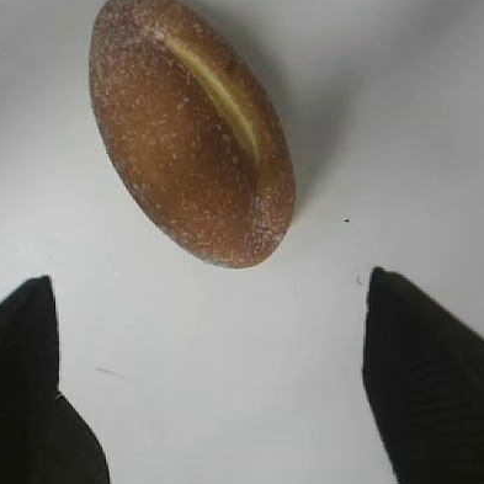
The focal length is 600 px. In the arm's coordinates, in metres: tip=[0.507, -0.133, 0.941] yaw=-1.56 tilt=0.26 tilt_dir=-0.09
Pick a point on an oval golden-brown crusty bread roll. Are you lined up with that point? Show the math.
Oval golden-brown crusty bread roll: pixel (186, 120)
Going straight down, the gripper lands at: (198, 215)
Offset right in the picture ≈ -0.004 m
Offset up in the picture ≈ 0.034 m
Picture right, in the arm's axes = (cos(yaw), sin(yaw)) = (cos(-1.56), sin(-1.56)) = (0.011, -1.000)
Picture up, in the arm's axes = (-sin(yaw), cos(yaw)) = (1.000, 0.011)
Move = offset right × picture right + offset up × picture up = -0.004 × (0.011, -1.000) + 0.034 × (1.000, 0.011) = (0.034, 0.004) m
Target = tip + move = (0.507, -0.133) + (0.034, 0.004) = (0.541, -0.129) m
Distance to move = √(0.034² + 0.004²) = 0.034 m
Lined up (within 0.02 m)? 0.034 ≥ 0.02, so no
